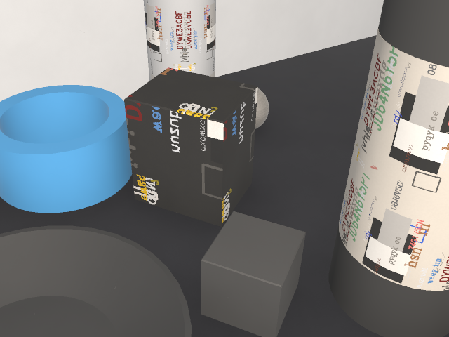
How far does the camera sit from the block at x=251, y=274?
9.3 in.
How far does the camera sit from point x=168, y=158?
12.4 in.
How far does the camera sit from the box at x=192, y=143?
11.8 in.
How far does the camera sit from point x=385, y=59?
7.8 in.
